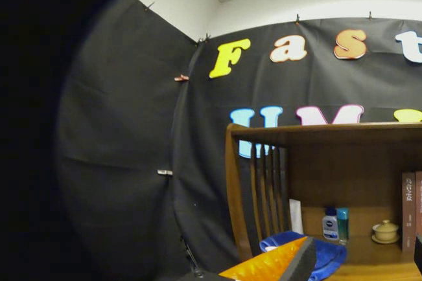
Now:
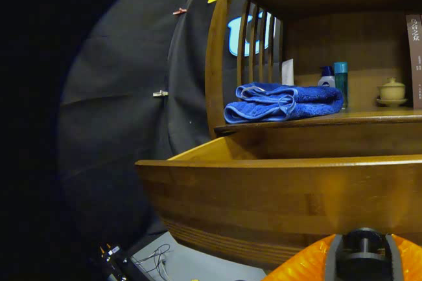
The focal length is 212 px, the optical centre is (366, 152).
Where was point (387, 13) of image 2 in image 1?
[384, 149]
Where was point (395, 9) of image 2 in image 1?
[393, 144]
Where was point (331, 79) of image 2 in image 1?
[334, 219]
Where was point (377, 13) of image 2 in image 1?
[375, 149]
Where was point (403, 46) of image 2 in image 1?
[397, 185]
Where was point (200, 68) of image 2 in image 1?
[204, 156]
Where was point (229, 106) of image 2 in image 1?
hidden
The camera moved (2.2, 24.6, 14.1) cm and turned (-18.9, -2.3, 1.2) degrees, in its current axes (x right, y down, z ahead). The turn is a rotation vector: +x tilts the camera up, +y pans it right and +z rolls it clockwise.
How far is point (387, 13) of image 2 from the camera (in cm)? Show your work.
Same point in image 1: (384, 149)
Lens distortion: too large to triangulate
Estimated depth ≈ 51.3 cm
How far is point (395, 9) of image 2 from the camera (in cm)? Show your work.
Same point in image 1: (393, 144)
Lens distortion: too large to triangulate
Estimated depth ≈ 50.4 cm
